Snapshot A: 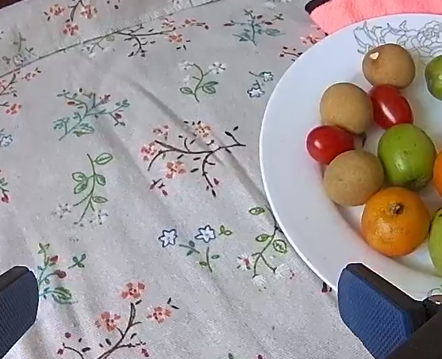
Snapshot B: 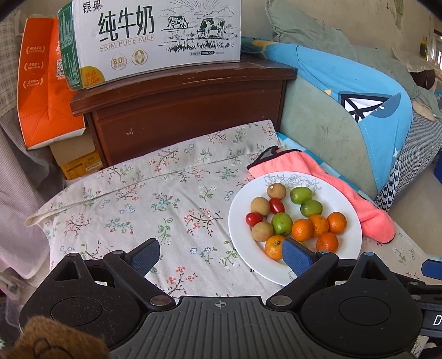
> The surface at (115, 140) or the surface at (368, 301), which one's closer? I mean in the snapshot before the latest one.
The surface at (368, 301) is nearer.
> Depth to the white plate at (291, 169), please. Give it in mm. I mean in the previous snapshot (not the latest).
That's 256 millimeters.
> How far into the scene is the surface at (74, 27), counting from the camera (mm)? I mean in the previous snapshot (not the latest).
It's roughly 350 millimeters from the lens.
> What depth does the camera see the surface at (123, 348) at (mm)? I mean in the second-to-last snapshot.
Approximately 221 millimeters.
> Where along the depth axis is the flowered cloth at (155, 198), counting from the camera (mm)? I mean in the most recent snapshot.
The flowered cloth at (155, 198) sits about 338 millimeters away.
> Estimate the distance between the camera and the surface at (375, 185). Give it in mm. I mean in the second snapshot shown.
About 342 millimeters from the camera.
